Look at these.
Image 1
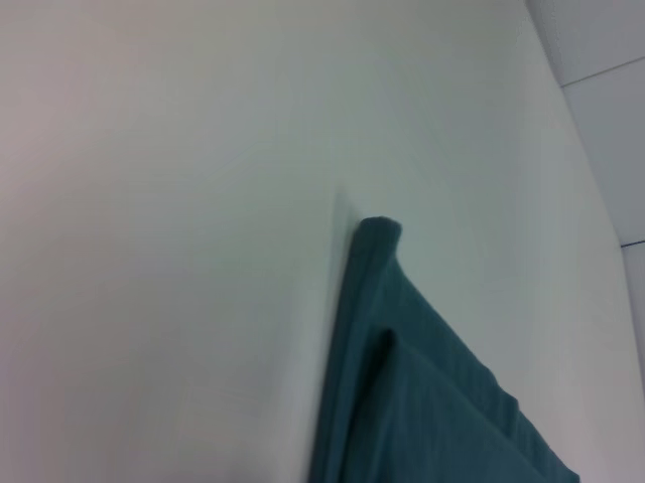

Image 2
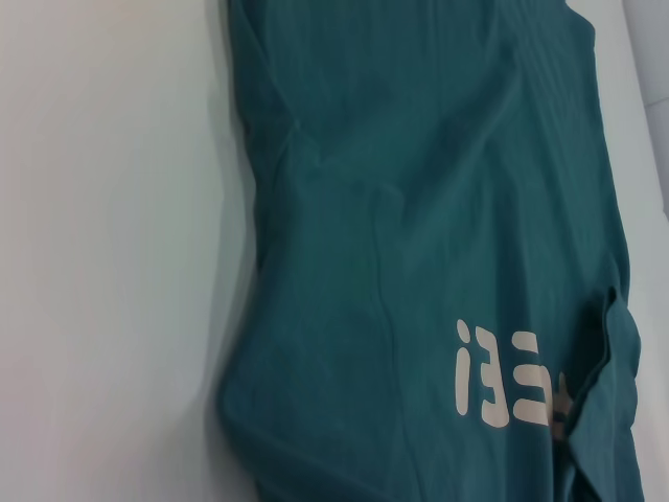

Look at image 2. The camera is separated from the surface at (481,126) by 420 millimeters.
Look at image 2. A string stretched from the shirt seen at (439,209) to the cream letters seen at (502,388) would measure 111 millimeters.
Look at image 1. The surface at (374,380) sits 237 millimeters from the camera.
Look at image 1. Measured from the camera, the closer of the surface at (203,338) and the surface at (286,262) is the surface at (203,338).
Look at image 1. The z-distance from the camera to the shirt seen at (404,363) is 254 millimeters.
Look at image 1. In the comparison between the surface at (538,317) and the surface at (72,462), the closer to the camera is the surface at (72,462).
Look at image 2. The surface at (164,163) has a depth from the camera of 216 millimeters.
